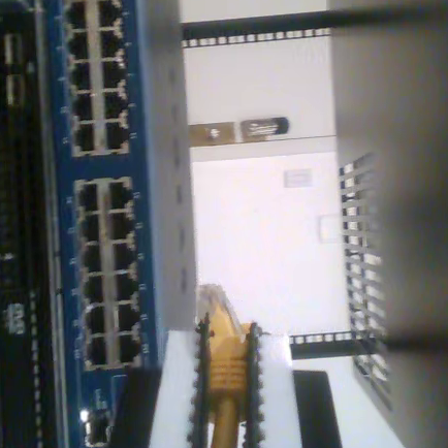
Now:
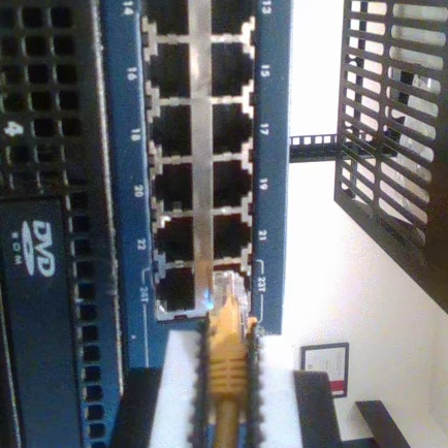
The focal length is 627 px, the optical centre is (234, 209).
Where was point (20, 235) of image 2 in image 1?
[7, 311]
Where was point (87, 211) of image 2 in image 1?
[41, 298]
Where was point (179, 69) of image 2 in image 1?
[94, 227]
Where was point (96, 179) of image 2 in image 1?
[46, 281]
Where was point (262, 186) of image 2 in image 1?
[142, 287]
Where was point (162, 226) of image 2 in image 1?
[88, 312]
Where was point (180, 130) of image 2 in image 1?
[96, 258]
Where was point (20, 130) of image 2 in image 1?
[12, 256]
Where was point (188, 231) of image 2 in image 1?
[102, 315]
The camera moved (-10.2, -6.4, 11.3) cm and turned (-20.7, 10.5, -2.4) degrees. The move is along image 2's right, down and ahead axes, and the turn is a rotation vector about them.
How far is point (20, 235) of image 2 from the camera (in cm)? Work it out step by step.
Match in image 1: (7, 311)
Lens distortion: small
Without the rotation = (7, 311) rotated by (20.7, -10.5, 2.4) degrees = (-138, 67)
Shift in y = 67 - 235 = -168 px
Pixels from centre = 67 - 209 = -142 px
Depth = (focal length * move down - pixels from centre * move ahead) / shift = (627 * (-6.4) - (-142) * 11.3) / (-168) = (-4012.8 - (-1604.6)) / (-168) = -2408.2 / (-168) = 14.3 cm
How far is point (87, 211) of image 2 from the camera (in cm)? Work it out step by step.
Match in image 1: (41, 298)
Lens distortion: small
Without the rotation = (41, 298) rotated by (20.7, -10.5, 2.4) degrees = (-99, 54)
Shift in x = -99 - 87 = -186 px
Pixels from centre = -99 - 234 = -333 px
Depth = (focal length * move right - pixels from centre * move ahead) / shift = (627 * (-10.2) - (-333) * 11.3) / (-186) = (-6395.4 - (-3762.9)) / (-186) = -2632.5 / (-186) = 14.2 cm
